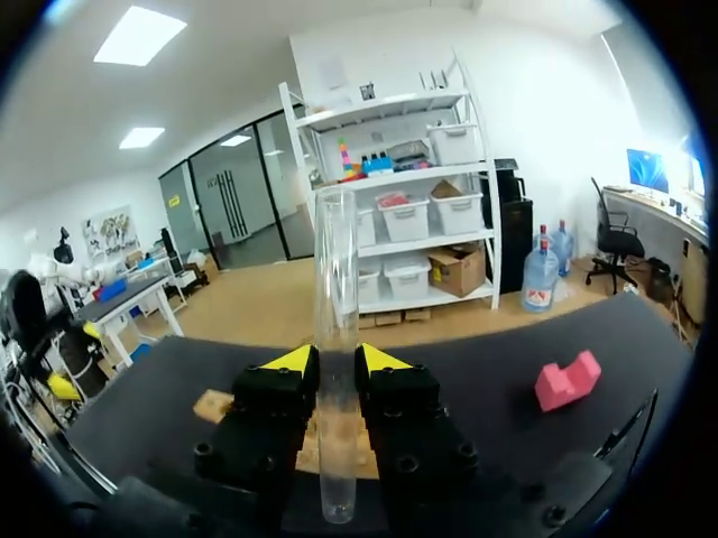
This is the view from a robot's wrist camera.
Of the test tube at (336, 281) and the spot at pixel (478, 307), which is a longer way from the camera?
the spot at pixel (478, 307)

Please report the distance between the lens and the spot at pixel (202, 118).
~280.2 centimetres

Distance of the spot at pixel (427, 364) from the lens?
~29.3 centimetres

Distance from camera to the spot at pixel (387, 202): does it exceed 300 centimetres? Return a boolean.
false

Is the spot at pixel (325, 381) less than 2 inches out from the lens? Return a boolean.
false

